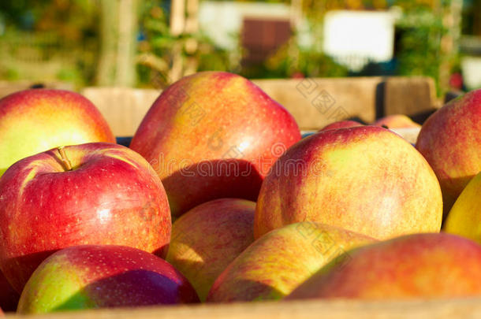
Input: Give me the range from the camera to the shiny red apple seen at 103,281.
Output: 326mm
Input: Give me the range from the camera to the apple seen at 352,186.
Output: 362mm
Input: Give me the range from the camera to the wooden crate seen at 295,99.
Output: 804mm
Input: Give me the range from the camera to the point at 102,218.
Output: 366mm
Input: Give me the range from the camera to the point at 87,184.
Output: 367mm
